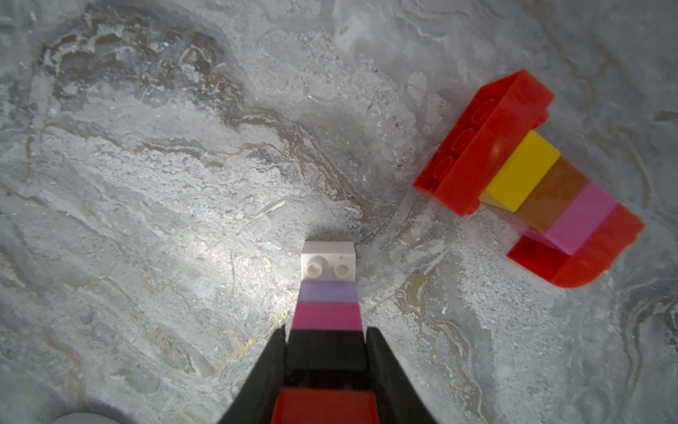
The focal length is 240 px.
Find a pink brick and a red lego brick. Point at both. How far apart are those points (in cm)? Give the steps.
Pink brick: pixel (316, 315), depth ≈ 10.0 cm
Red lego brick: pixel (507, 111), depth ≈ 10.5 cm
Gap across the image ≈ 11.8 cm
Depth gap = 10.5 − 10.0 = 0.5 cm
Total distance = √(gap across the image² + depth gap²) = √(11.8² + 0.5²) = 11.8 cm
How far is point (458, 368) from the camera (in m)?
0.170
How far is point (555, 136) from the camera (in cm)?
13.7
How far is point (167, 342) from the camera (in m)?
0.166
